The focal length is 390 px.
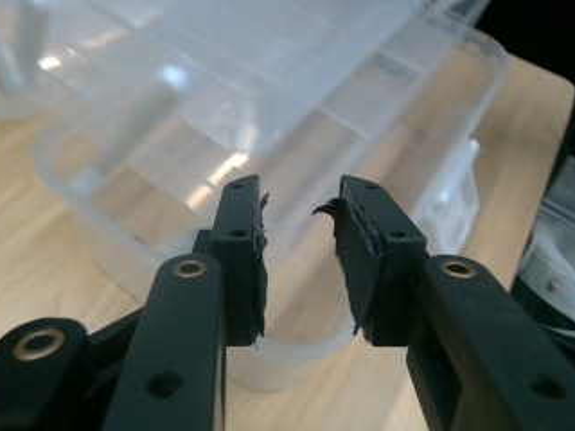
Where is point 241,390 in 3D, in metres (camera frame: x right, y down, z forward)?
(-0.028, 0.108, 0.239)

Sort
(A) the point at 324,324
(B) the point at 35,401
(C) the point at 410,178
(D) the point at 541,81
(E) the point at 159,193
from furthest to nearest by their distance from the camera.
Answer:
(D) the point at 541,81 → (C) the point at 410,178 → (E) the point at 159,193 → (A) the point at 324,324 → (B) the point at 35,401

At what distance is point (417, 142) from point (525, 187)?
11.0 cm

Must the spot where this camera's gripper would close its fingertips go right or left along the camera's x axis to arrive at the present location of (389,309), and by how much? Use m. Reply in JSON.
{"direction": "right", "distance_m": 0.021}

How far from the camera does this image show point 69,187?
0.607ft

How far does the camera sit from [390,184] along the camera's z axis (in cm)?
35.9

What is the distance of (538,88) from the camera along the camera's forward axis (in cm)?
48.5

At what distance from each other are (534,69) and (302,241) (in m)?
0.42

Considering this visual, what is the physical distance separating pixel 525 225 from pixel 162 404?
383 mm

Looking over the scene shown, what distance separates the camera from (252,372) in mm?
234

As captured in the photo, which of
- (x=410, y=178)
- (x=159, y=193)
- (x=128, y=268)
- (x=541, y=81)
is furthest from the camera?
(x=541, y=81)

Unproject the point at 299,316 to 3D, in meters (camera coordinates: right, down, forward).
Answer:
(0.008, 0.071, 0.272)

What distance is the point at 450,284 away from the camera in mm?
69

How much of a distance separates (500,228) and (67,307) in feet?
1.15

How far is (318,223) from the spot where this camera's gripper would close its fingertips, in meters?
0.21

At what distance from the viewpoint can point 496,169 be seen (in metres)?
0.39

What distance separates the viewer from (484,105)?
275 mm

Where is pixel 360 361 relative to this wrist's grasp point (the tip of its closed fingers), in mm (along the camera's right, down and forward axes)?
(48, 102, 154)

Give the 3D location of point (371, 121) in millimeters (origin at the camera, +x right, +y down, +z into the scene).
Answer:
(85, -97, 404)

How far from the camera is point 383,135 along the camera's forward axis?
39.5cm

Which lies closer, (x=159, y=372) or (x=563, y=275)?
(x=159, y=372)

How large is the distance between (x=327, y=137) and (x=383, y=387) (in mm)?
227

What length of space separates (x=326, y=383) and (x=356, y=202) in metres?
0.19

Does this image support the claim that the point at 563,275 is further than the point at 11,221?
Yes

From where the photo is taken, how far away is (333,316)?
276 mm

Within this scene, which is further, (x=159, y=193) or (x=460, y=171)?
(x=159, y=193)

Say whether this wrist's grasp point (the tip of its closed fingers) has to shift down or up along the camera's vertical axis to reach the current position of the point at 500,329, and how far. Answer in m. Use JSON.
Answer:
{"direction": "down", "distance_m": 0.022}
